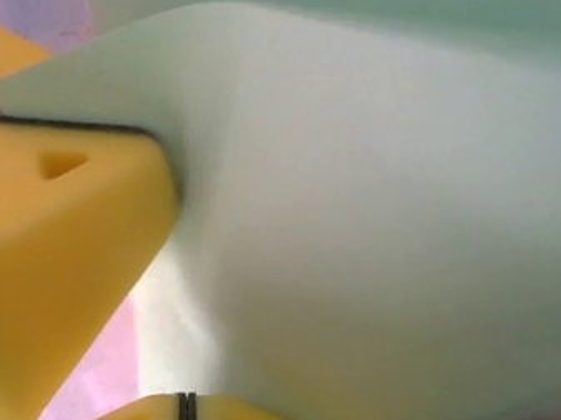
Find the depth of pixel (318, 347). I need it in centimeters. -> Approximately 7.8 centimeters.
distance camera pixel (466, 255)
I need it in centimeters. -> I'd say 6.0 centimeters.
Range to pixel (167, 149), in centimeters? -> The depth is 8.0 centimeters.
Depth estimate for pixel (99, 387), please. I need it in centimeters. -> Roughly 13.6 centimeters.
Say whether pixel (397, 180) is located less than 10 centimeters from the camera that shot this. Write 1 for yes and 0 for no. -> 1
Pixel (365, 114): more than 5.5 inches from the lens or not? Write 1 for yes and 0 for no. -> 0
